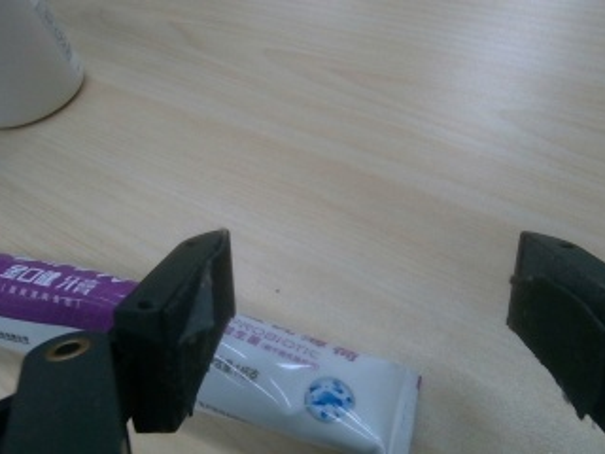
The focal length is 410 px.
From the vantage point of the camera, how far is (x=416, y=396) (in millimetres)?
122

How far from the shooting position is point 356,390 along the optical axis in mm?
109

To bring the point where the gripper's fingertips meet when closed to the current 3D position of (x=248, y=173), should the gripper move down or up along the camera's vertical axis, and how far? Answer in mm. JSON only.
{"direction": "up", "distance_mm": 32}

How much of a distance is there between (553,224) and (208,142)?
0.544ft

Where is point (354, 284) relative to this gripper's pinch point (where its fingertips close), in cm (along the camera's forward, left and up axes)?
(4.6, -0.3, -1.6)

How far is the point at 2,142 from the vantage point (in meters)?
0.241

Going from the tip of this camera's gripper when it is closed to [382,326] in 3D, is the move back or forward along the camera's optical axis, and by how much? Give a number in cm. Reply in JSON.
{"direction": "forward", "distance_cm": 3.5}

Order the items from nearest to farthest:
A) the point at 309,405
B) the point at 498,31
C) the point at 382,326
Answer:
1. the point at 309,405
2. the point at 382,326
3. the point at 498,31

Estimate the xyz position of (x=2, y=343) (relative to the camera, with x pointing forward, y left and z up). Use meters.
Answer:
(0.147, 0.101, -0.040)

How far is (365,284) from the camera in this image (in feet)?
0.514

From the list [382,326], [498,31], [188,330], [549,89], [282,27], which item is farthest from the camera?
[282,27]

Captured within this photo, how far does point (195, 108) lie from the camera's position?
0.235 m

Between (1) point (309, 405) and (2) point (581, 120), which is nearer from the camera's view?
(1) point (309, 405)

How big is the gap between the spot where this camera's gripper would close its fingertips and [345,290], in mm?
49

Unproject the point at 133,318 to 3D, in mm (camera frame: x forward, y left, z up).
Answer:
(65, 26, -14)

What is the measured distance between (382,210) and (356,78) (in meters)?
0.095

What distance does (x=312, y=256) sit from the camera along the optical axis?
0.551 feet

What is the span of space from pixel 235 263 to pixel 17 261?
0.243 ft

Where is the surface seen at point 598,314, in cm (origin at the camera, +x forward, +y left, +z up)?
(6.6, -5.0, -1.5)

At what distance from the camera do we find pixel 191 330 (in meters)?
0.075

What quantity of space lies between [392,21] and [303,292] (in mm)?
195

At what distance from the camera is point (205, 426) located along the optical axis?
13.7 cm

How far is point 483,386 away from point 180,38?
0.273 m

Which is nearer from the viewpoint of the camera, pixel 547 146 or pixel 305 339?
pixel 305 339

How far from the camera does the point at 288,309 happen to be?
6.15 inches

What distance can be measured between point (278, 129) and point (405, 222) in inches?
3.38

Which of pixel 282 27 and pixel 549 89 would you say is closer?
pixel 549 89
